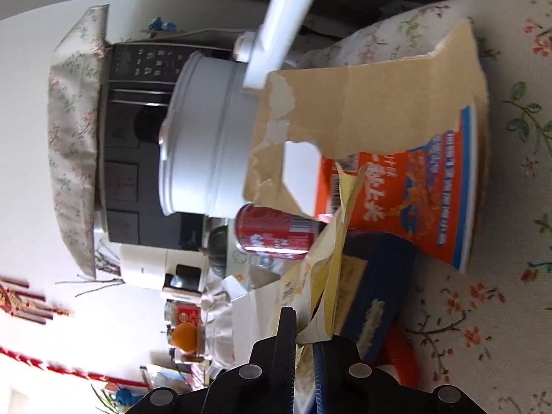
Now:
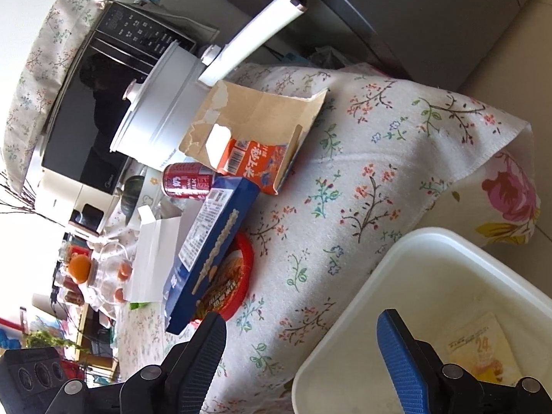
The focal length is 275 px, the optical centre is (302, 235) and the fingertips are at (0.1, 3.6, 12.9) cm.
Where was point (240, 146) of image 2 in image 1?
[344, 168]
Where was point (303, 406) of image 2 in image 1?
out of view
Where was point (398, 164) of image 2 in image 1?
out of view
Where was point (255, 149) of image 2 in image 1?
[372, 167]
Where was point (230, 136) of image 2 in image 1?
[320, 155]
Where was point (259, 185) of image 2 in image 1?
[402, 234]
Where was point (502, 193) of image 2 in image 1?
out of view
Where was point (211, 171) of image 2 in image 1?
[308, 223]
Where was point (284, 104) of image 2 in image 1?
[392, 75]
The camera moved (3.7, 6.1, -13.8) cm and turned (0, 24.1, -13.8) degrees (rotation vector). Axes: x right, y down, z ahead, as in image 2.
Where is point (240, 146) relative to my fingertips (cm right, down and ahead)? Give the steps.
Same point in image 1: (344, 168)
Lens distortion: too large to triangulate
Estimated depth: about 31.7 cm
Right of the camera: about -7.5 cm
Down from the camera: about -10.8 cm
From the fingertips = (right, down, depth) - fingertips = (-7.5, -10.8, 31.7) - (0.1, 3.6, 12.9) = (-7.6, -14.4, 18.8) cm
Is that point where the fingertips would close? no
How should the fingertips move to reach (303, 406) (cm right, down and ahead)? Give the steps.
Same point in image 1: out of view, so can't triangulate
Estimated depth: about 23.8 cm
Right of the camera: about 0.1 cm
Down from the camera: about 17.2 cm
From the fingertips = (right, down, depth) - fingertips = (0.1, 17.2, 23.8) - (0.1, 3.6, 12.9) = (0.0, 13.6, 10.9) cm
Is that point where the fingertips would close? no
